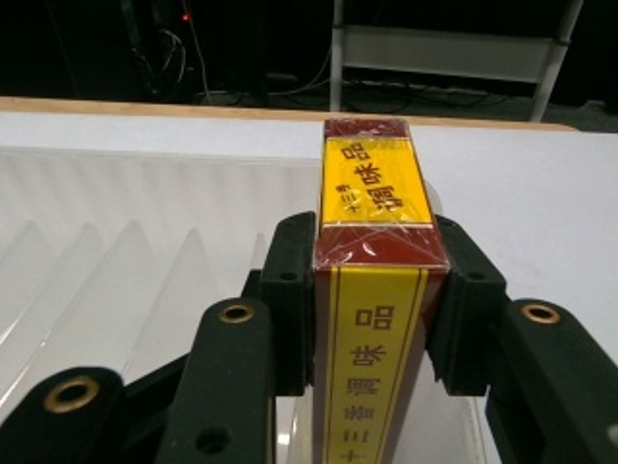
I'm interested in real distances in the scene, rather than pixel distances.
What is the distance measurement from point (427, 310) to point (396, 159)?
0.04 meters

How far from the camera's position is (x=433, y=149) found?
0.34 meters

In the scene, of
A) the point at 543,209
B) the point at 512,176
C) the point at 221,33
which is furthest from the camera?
the point at 221,33

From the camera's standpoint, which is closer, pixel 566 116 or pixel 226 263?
pixel 226 263

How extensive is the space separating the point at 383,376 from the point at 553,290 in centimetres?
18.2

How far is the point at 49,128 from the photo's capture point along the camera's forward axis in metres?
0.38

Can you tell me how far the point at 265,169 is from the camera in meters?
0.17

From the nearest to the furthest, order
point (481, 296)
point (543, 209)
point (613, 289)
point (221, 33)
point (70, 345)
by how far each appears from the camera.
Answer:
point (481, 296) → point (70, 345) → point (613, 289) → point (543, 209) → point (221, 33)

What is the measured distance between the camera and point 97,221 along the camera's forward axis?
0.611 ft

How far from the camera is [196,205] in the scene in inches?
6.96

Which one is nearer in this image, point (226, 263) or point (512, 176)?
point (226, 263)

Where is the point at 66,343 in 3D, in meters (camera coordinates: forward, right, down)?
(0.161, -0.091, 0.042)

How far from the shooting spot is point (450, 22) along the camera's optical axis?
1502 millimetres

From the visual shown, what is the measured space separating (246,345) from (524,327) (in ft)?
0.14

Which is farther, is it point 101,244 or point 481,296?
point 101,244

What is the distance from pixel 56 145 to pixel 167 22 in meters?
1.64

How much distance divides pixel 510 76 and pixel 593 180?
1458 millimetres

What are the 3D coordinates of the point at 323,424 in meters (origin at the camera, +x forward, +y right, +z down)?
(0.103, 0.004, 0.047)

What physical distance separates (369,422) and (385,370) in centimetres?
2.1

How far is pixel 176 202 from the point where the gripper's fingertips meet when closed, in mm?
96

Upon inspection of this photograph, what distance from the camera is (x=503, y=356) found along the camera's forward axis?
70 millimetres

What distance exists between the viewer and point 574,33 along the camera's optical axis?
5.696 ft

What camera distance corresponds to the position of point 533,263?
9.53 inches

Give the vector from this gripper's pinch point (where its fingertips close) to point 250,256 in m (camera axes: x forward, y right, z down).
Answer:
(0.074, -0.040, 0.004)

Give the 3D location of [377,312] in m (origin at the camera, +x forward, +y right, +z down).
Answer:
(0.080, 0.013, 0.015)

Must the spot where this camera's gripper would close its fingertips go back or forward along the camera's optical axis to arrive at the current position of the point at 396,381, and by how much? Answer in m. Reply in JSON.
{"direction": "back", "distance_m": 0.020}

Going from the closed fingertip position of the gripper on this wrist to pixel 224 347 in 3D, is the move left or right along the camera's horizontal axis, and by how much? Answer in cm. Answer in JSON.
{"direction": "left", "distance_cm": 2.6}
